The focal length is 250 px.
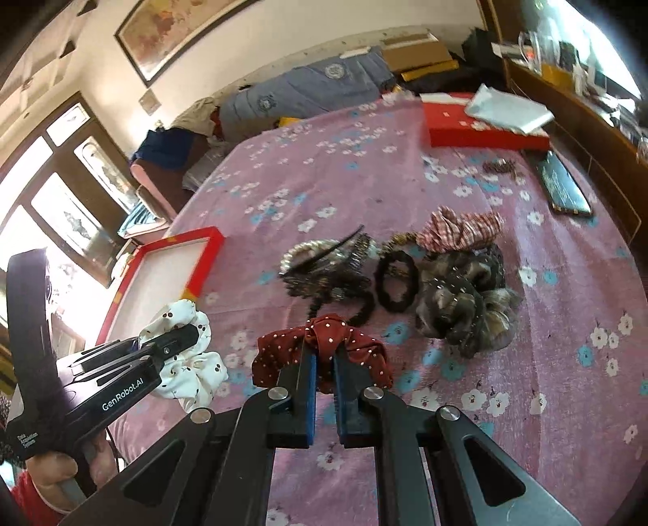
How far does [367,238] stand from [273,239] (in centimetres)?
15.5

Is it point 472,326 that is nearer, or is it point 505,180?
point 472,326

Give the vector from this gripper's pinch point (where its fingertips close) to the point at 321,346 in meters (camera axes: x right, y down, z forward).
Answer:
(0.000, -0.005, -0.017)

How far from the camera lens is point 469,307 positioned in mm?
154

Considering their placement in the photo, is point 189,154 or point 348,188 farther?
point 189,154

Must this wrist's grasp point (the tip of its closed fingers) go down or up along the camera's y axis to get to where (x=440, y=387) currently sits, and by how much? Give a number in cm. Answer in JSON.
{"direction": "down", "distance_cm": 5.1}

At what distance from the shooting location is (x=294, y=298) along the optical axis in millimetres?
278

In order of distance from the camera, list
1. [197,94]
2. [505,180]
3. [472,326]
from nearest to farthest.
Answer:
[472,326], [505,180], [197,94]

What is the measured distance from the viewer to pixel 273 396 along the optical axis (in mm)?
76

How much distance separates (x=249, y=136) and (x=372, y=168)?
1.68 meters

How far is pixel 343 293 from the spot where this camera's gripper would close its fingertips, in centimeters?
10.9

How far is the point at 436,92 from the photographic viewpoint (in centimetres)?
82.6

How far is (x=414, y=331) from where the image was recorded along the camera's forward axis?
206mm

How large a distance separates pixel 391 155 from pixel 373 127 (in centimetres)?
15.5

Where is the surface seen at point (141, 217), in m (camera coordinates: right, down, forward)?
(-1.916, -0.654, 2.104)

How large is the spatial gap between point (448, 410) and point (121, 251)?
3584 mm

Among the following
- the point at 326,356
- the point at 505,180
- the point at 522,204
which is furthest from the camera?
the point at 505,180

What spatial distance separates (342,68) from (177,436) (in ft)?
5.75

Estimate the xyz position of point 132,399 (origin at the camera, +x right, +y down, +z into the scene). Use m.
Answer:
(-0.099, 0.064, 0.091)

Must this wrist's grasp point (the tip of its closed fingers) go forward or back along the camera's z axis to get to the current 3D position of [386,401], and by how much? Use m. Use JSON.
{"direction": "back", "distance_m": 0.057}

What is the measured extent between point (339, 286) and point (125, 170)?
4086 mm

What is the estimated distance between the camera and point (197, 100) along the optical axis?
1.63 metres

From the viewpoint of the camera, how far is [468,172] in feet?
0.95

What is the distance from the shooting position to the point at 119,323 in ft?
1.25

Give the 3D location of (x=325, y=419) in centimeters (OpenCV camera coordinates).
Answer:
(0.4, 12.0, 18.9)

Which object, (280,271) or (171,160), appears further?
(171,160)

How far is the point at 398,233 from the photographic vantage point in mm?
276
